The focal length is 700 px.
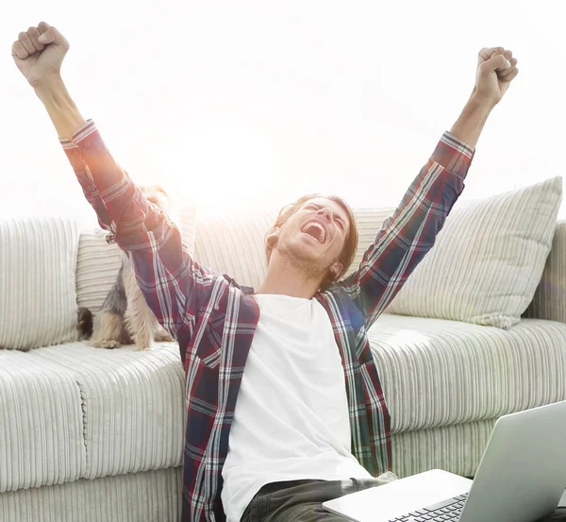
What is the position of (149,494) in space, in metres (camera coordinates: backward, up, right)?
(-1.60, -0.53, -0.30)

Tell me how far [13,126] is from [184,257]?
1286mm

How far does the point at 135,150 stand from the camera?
2.62 metres

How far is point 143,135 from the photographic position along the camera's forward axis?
2643mm

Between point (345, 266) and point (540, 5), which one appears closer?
point (345, 266)

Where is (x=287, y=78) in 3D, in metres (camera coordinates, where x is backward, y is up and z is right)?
(-2.92, 0.76, 0.02)

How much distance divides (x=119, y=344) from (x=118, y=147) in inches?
38.5

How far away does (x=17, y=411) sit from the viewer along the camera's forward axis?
55.6 inches

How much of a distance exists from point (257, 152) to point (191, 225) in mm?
853

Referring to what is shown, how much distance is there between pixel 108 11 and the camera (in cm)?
255

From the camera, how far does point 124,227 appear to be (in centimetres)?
139

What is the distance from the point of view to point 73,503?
151 centimetres

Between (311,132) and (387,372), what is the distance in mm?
1476

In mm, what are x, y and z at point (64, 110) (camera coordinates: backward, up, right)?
(-1346, 287, -419)

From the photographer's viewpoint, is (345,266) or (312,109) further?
(312,109)

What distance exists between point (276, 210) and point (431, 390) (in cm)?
90

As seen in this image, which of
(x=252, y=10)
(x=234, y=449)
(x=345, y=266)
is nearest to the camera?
(x=234, y=449)

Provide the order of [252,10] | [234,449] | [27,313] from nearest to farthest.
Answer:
[234,449] → [27,313] → [252,10]

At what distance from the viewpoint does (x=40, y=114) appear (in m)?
2.46

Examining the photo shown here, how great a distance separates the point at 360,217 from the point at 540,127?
134cm

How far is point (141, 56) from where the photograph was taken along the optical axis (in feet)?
8.63

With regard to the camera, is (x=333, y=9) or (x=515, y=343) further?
(x=333, y=9)

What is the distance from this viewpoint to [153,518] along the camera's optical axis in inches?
63.2
